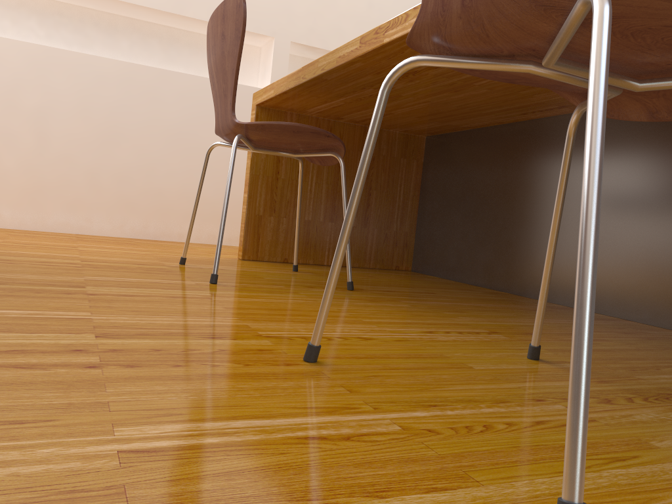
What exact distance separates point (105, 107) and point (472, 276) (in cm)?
176

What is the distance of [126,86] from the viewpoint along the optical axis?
2631 millimetres

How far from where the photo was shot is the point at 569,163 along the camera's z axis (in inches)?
31.3

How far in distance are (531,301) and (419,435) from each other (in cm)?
130

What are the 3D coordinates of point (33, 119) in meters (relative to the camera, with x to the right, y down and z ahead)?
(-1.29, -0.57, 2.49)

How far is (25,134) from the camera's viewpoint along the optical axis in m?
2.48

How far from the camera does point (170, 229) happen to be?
2765mm

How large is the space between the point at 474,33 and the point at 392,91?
3.66 feet

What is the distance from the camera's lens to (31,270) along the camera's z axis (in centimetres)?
127

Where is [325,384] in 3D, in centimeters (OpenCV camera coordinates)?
(-1, 14, 62)

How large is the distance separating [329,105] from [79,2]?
4.93 feet

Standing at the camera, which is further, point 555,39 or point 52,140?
point 52,140

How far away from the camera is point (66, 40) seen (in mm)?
2705

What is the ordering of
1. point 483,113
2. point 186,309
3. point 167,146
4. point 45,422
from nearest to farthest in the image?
point 45,422
point 186,309
point 483,113
point 167,146

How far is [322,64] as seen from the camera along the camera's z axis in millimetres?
1533

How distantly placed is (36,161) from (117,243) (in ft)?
1.99

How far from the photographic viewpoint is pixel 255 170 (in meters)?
2.10

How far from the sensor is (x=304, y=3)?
2.94 meters

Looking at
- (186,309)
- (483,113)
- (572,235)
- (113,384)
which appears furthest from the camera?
(483,113)

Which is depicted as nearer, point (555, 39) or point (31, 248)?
point (555, 39)

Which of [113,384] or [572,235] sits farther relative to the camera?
[572,235]

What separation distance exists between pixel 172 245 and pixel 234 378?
1.97m

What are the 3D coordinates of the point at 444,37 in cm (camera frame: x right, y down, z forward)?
(11, -22, 60)
